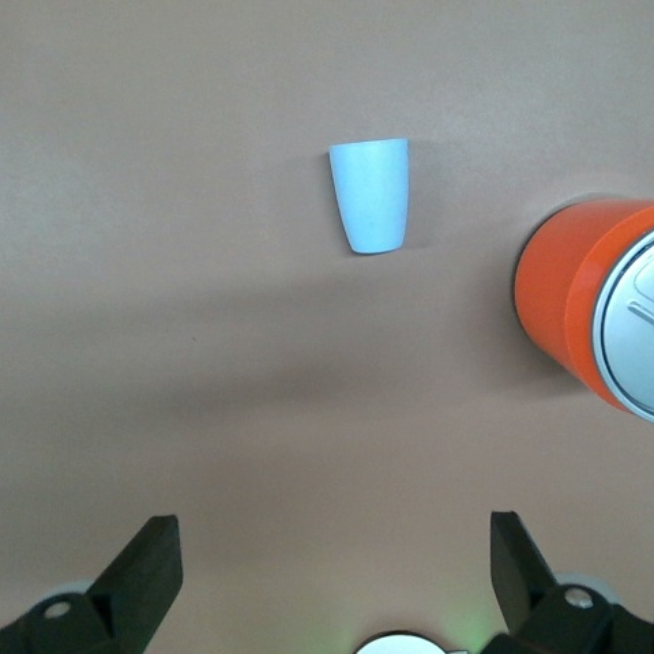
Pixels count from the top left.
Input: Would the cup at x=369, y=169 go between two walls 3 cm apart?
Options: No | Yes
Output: No
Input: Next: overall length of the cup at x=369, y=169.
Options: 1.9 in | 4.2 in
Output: 4.2 in
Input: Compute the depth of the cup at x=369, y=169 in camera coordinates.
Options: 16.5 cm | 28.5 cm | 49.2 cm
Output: 49.2 cm
